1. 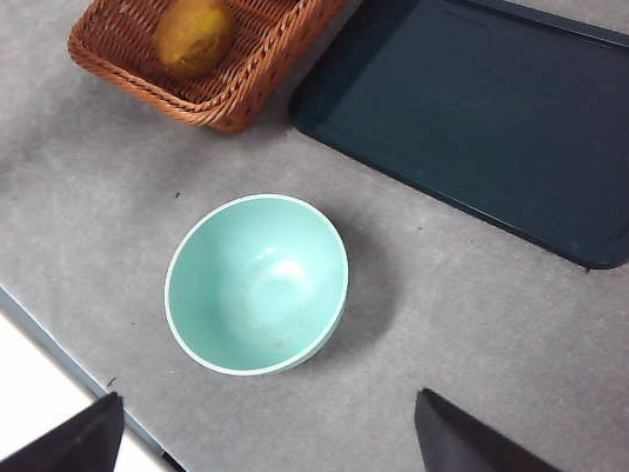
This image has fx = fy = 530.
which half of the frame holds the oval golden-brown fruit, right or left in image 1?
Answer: left
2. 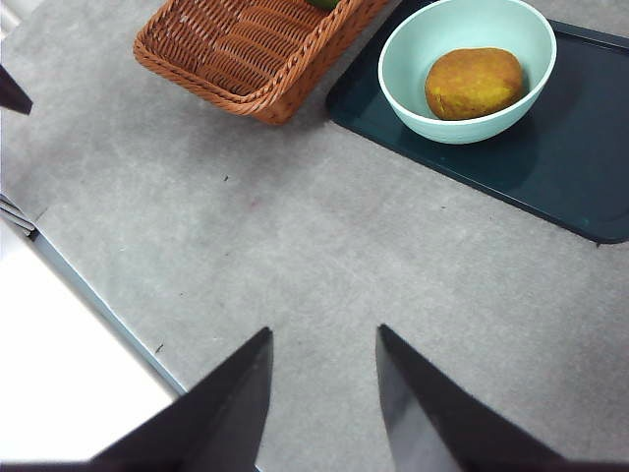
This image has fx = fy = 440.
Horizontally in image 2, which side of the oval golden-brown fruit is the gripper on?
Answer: left
